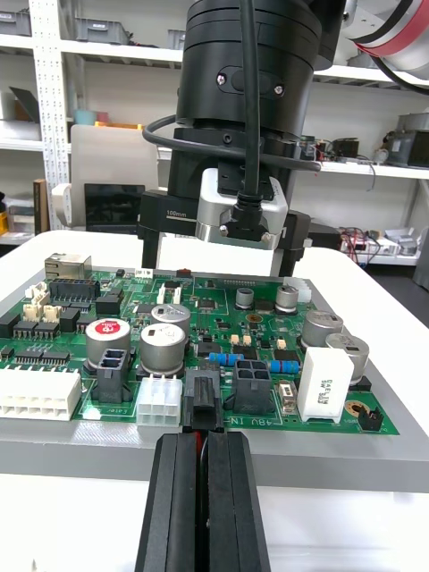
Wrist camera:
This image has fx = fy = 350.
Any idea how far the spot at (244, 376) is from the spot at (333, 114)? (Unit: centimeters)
Approximately 303.8 cm.

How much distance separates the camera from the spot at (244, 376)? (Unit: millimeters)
I'd estimate 132 mm.

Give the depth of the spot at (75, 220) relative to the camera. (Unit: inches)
Approximately 69.1 in.

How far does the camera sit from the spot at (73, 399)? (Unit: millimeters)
That's 125 mm.

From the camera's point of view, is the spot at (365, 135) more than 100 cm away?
Yes.

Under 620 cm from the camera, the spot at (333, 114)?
Yes.

